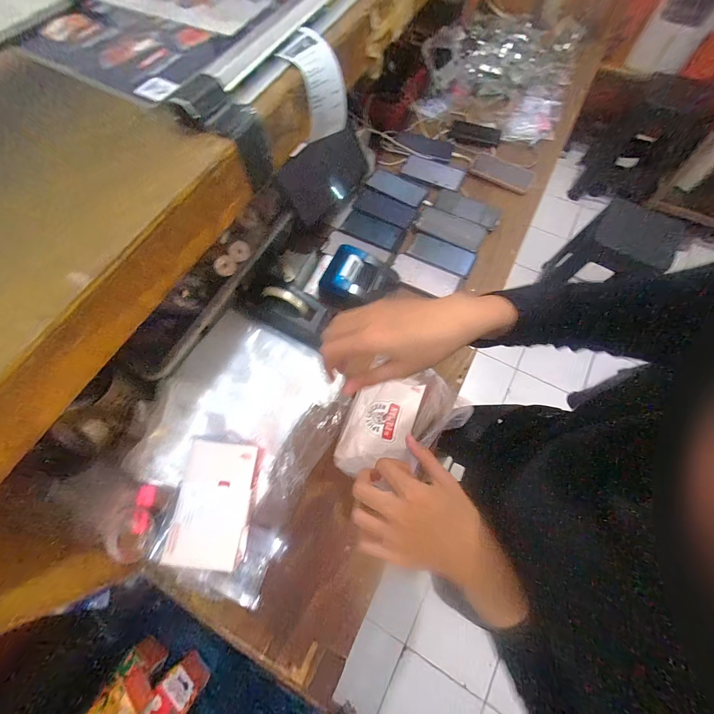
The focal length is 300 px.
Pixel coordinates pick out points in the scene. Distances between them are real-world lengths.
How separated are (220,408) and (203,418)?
0.109 ft

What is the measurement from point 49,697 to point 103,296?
4.285 ft

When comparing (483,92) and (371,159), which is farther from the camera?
(483,92)

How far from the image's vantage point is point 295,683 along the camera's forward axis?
466 millimetres

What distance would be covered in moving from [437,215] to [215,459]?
78.9cm

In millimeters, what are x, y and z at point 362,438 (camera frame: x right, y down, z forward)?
(9, 144, 535)

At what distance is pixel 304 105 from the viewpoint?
14.80 inches

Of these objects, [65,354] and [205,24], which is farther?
[205,24]

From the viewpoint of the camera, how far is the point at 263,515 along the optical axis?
1.764 feet

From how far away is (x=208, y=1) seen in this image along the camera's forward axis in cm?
42.3

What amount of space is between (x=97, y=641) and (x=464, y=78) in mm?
2179

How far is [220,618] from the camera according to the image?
0.477 m

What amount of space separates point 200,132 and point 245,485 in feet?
1.586

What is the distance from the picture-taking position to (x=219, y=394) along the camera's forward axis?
0.597m

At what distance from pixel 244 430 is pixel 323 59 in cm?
57.5

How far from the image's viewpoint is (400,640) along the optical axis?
1.229m

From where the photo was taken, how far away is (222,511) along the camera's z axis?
0.480 meters

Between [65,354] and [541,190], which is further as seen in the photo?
[541,190]

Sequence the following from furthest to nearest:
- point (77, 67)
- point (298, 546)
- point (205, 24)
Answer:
point (298, 546) > point (205, 24) > point (77, 67)

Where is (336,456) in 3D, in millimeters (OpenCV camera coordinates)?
(-36, 174, 525)

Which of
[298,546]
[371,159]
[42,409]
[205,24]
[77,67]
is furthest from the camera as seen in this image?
[371,159]

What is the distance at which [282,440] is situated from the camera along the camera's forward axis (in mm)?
590

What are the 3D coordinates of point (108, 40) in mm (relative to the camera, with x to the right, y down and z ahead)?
(-321, -408, 389)
